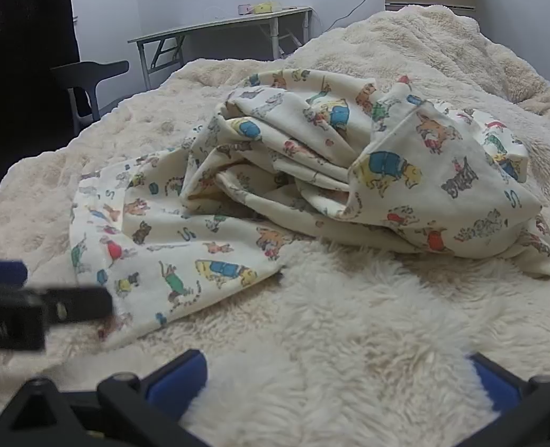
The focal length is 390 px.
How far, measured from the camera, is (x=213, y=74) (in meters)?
1.321

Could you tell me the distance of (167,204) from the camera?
0.277 metres

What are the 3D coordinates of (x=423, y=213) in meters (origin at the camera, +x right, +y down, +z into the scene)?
(0.071, -0.006, 0.179)

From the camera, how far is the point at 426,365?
0.128 m

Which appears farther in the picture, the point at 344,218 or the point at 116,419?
the point at 344,218

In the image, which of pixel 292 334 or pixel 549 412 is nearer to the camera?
pixel 549 412

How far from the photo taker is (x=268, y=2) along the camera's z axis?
196.3 centimetres

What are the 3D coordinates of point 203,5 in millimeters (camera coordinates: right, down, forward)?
(-492, -1374, 2180)

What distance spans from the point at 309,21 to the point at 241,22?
0.442m

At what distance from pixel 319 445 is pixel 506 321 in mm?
109

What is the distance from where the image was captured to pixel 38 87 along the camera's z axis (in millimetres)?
1620

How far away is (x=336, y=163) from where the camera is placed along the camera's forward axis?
0.702 ft

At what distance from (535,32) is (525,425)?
200.3cm

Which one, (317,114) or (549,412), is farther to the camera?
(317,114)

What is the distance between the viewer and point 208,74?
1.327 m

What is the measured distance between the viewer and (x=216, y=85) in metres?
1.290

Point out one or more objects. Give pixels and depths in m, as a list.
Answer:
- printed garment (298,181): 0.235 m

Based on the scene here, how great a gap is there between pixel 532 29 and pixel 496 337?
6.299 feet
